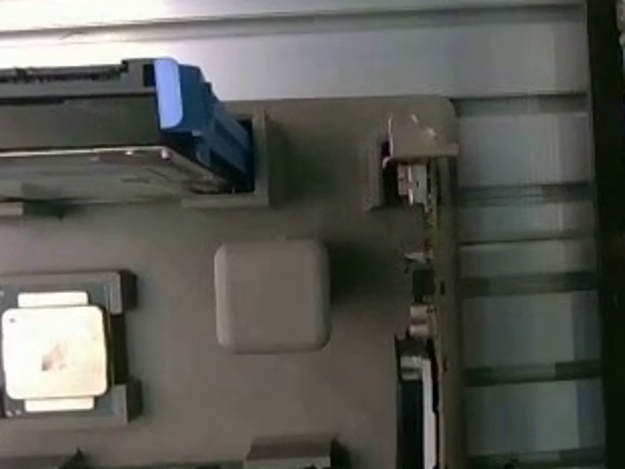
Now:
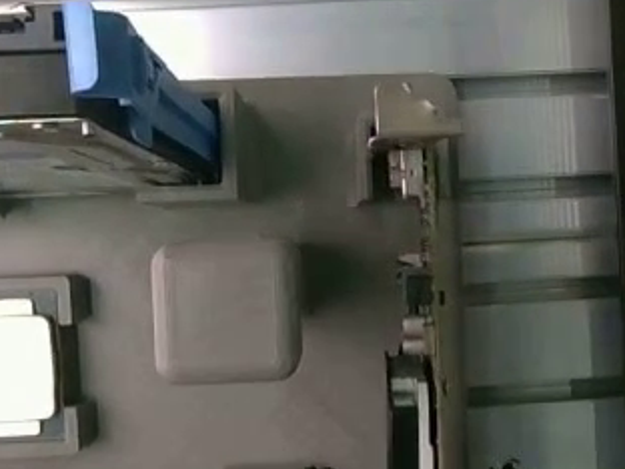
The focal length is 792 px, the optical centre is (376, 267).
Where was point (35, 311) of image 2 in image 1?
[89, 302]
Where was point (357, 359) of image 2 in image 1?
[370, 341]
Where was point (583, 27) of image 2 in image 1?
[566, 53]
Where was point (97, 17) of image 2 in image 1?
[181, 70]
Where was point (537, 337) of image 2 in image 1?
[526, 325]
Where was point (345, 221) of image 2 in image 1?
[359, 223]
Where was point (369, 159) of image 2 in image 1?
[381, 171]
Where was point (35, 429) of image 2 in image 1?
[89, 404]
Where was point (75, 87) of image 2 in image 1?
[164, 124]
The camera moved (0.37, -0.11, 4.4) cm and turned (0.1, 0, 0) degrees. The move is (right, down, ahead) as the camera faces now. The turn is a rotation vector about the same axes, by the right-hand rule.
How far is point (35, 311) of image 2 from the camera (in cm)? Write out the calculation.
In image 1: (89, 302)
Lens distortion: small
With the camera's turn undone = (89, 302) rotated by (-0.1, 0, 0) degrees = (89, 303)
Shift in x = 89 - 35 = 54 px
Pixels from centre = 89 - 376 = -287 px
Depth = (focal length × move right - pixels from centre × move ahead) / shift = (792 × 0.37 - (-287) × 4.4) / 54 = (293.04 - (-1262.8)) / 54 = 1555.84 / 54 = 28.8 cm
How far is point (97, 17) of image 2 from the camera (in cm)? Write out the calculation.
In image 1: (181, 70)
Lens distortion: small
With the camera's turn undone = (181, 70) rotated by (-0.1, 0, 0) degrees = (181, 71)
Shift in x = 181 - 97 = 84 px
Pixels from centre = 181 - 376 = -195 px
Depth = (focal length × move right - pixels from centre × move ahead) / shift = (792 × 0.37 - (-195) × 4.4) / 84 = (293.04 - (-858)) / 84 = 1151.04 / 84 = 13.7 cm
